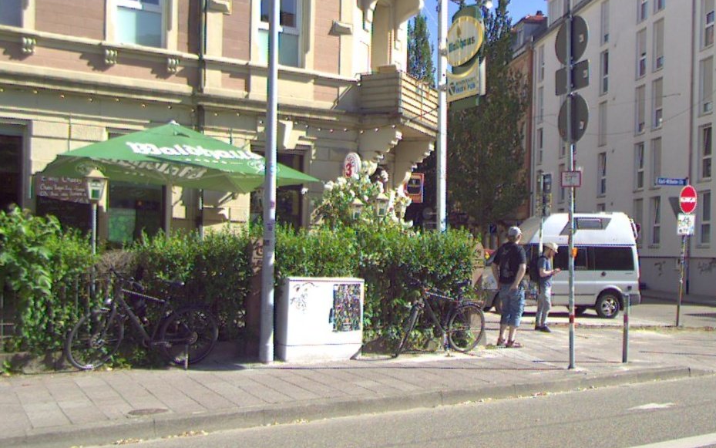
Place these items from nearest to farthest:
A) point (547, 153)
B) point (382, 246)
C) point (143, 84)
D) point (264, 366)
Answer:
point (264, 366) < point (382, 246) < point (143, 84) < point (547, 153)

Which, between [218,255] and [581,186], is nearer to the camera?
[218,255]

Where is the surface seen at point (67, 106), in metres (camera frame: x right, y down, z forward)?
(-5.41, -2.11, 14.34)

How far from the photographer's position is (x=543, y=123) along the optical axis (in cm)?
4960

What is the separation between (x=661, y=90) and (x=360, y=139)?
2302 cm

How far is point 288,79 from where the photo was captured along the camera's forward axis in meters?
16.4

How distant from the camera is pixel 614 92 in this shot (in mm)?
39712

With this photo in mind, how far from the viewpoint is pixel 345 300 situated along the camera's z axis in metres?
10.1

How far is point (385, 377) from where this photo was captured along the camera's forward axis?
328 inches

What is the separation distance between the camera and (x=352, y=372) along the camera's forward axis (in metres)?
8.58

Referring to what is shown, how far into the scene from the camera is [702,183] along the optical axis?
31564 mm

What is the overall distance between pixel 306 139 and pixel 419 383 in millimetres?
9433

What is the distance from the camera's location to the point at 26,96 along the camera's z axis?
45.9 ft

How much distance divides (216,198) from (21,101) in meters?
3.95

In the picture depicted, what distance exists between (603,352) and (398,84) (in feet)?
27.4

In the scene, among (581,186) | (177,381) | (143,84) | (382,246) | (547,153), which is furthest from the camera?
(547,153)

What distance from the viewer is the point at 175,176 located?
512 inches

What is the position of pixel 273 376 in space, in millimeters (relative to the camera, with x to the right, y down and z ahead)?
(-917, 1603, 8243)

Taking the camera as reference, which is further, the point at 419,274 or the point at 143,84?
the point at 143,84

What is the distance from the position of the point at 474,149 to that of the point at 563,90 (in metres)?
17.5

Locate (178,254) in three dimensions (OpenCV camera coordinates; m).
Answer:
(-2.20, 0.36, 9.34)

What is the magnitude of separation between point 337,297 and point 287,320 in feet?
2.54
